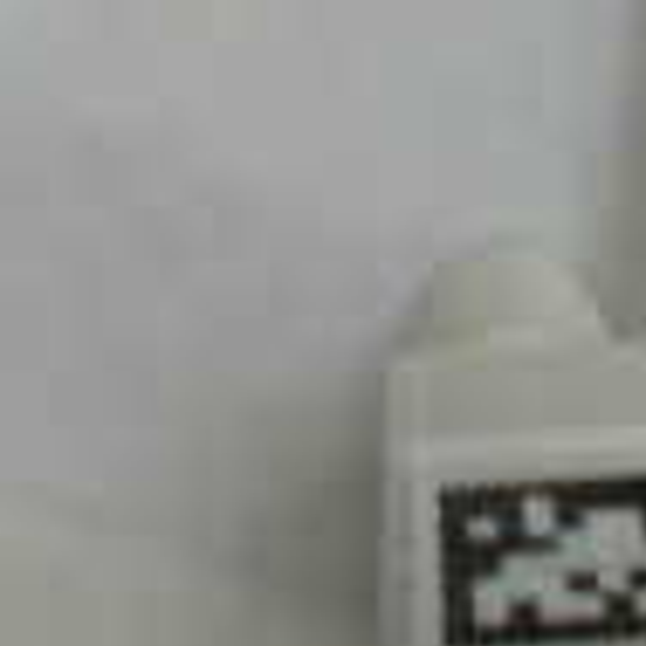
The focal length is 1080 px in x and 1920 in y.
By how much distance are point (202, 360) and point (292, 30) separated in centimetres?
2.8

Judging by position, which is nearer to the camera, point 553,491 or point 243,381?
point 553,491

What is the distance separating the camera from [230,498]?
0.503 feet

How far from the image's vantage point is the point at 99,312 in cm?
15.1

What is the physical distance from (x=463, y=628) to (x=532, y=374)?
0.04 m

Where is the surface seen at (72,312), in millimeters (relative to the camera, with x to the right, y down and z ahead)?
(-33, -1, 151)

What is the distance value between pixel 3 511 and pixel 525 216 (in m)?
0.07

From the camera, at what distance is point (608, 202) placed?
143mm

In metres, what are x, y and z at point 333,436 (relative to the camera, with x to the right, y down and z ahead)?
(0.001, 0.009, 0.151)

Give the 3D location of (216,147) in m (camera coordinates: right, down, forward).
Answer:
(-0.014, -0.013, 0.146)

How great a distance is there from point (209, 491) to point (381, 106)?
0.126 ft

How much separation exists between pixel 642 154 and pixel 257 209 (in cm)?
5.2

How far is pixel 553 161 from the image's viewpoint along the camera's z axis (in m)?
0.14

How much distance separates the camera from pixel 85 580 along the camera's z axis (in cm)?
14.8

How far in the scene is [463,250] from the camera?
0.14 meters

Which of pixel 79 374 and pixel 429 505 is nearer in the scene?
pixel 429 505

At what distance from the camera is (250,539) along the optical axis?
15.4 centimetres

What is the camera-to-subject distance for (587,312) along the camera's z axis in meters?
0.14

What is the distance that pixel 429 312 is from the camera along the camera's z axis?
146 mm

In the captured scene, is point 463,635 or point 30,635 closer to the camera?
point 463,635
